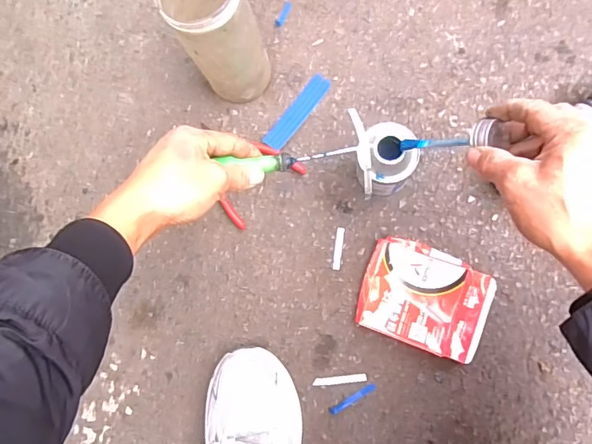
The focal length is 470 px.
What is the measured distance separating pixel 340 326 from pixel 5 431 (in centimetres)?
42.3

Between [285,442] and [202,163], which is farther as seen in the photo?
[285,442]

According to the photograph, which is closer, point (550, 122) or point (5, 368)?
point (5, 368)

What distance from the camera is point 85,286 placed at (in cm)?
27.9

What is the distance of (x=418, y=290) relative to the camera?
57.0 centimetres

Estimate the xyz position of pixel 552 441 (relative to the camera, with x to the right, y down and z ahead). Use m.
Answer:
(0.302, 0.259, 0.552)

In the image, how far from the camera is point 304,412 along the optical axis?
0.58m

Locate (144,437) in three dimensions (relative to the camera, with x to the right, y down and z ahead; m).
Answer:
(-0.195, 0.278, 0.602)

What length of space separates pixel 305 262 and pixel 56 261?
367mm

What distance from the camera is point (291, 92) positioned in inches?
24.76

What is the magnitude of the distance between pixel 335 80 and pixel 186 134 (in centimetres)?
29.1

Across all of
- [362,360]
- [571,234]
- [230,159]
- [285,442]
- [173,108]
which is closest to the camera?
[571,234]

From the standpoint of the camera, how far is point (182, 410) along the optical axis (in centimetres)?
60.2

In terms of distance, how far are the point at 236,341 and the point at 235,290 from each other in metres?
0.07

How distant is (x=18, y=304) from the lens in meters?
0.25

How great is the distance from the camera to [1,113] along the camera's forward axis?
0.67 m

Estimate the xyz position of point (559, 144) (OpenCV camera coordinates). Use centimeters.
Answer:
(18.5, -5.4, 33.3)

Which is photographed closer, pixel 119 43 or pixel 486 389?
pixel 486 389

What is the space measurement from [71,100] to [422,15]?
0.49m

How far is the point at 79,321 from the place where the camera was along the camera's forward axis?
26.9 centimetres

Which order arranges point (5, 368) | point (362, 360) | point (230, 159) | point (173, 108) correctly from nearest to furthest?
point (5, 368) < point (230, 159) < point (362, 360) < point (173, 108)

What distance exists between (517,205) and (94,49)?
0.60m

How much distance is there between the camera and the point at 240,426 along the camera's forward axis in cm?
52.1
